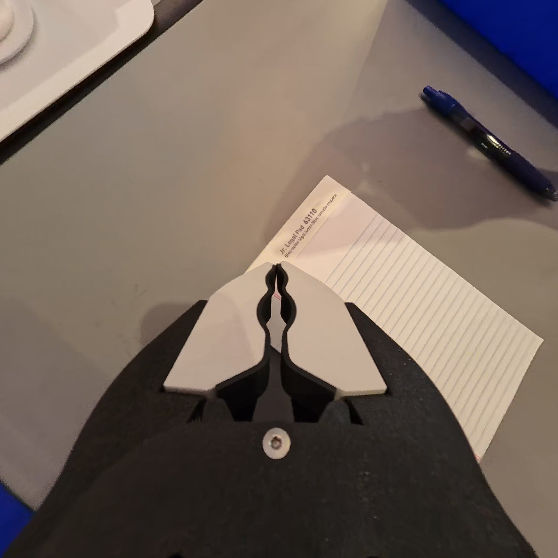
Is the camera closer to the spot at pixel (x=376, y=36) than to the spot at pixel (x=512, y=375)? Answer yes or no.
Answer:
no
Need depth of the white lined notepad at (x=407, y=302) from the camera. Answer in millimetres.
Answer:
The depth is 173 mm.
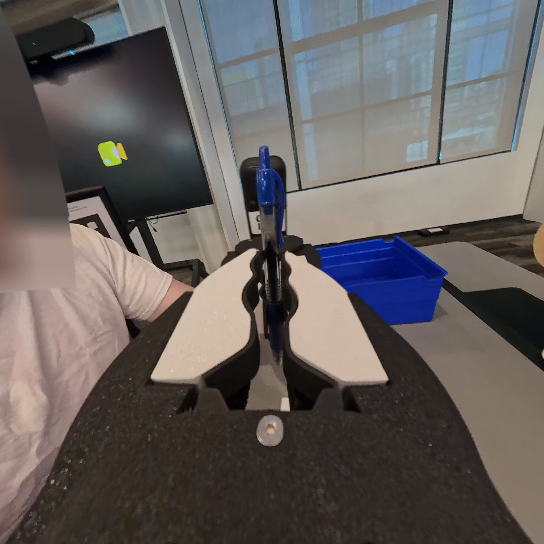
Is the camera closer to the spot at pixel (x=6, y=526) than to the blue pen at (x=271, y=265)? Answer yes or no.
Answer:
no
Need depth of the spot at pixel (x=259, y=257) from the camera. Answer in millimetres.
Answer:
The depth is 120 mm.
